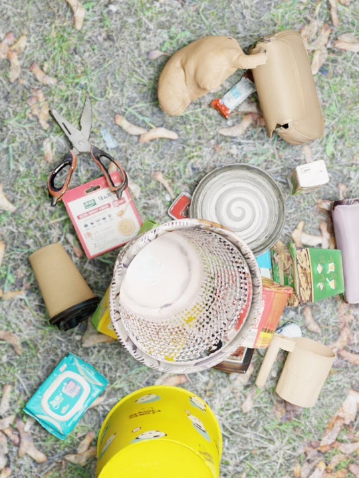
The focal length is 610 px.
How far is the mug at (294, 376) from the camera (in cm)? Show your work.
Endpoints: (311, 339), (285, 401)
Physical span ≈ 12.3 cm
Apparent span = √((311 − 285)² + (401 − 339)²) = 67 px
Depth = focal length × physical span / apparent span = 610 × 12.3 / 67 = 112.0 cm
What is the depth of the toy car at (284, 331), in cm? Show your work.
Endpoints: (258, 350), (302, 332)
Physical span ≈ 8.9 cm
Apparent span = √((302 − 258)² + (350 − 332)²) = 48 px
Depth = focal length × physical span / apparent span = 610 × 8.9 / 48 = 113.1 cm
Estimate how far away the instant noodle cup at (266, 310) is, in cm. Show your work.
Endpoints: (270, 279), (240, 346)
Physical span ≈ 12.9 cm
Apparent span = √((270 − 240)² + (346 − 279)²) = 73 px
Depth = focal length × physical span / apparent span = 610 × 12.9 / 73 = 107.8 cm
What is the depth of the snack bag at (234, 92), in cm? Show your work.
Endpoints: (214, 109), (252, 73)
Physical span ≈ 9.8 cm
Apparent span = √((252 − 214)² + (109 − 73)²) = 52 px
Depth = focal length × physical span / apparent span = 610 × 9.8 / 52 = 115.0 cm
